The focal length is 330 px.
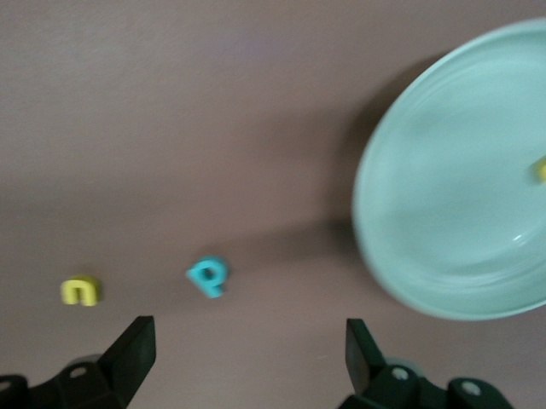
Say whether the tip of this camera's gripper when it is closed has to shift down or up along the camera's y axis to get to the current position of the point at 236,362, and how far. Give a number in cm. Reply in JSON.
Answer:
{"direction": "down", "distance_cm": 8.0}

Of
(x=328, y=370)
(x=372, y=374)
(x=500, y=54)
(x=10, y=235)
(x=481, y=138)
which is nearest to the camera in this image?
(x=372, y=374)

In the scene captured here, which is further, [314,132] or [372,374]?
[314,132]

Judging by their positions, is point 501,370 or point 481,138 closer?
point 481,138

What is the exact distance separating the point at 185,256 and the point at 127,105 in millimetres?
117

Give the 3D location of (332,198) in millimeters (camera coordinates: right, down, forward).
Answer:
(41, -5, 240)

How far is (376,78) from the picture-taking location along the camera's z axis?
0.212 m

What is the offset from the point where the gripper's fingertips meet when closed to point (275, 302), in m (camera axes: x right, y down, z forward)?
(0.011, 0.019, 0.107)

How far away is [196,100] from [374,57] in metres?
0.118

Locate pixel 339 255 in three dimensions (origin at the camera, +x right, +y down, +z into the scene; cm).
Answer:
(5.0, 3.8, 25.6)

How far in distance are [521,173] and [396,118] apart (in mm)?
105

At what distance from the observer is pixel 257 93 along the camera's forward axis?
216 millimetres

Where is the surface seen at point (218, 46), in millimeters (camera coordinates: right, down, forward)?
(-35, -100, 206)

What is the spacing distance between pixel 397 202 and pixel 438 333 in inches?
5.24

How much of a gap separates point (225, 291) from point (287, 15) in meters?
0.203

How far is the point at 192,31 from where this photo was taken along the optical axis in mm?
203

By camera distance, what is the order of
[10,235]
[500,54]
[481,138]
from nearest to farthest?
[500,54]
[481,138]
[10,235]

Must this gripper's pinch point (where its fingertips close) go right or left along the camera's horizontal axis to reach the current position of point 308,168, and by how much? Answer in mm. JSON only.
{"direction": "right", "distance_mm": 34}

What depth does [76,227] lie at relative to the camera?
0.811 feet

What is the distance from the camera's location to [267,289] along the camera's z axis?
0.875 ft

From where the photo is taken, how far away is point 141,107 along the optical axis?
218 millimetres

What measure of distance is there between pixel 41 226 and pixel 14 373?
0.157 meters

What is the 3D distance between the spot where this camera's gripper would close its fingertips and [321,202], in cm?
10.9

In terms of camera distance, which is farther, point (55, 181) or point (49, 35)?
point (55, 181)

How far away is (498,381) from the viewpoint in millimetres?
302

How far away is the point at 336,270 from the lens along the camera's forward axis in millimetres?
261

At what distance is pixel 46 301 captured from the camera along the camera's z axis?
27.0 cm
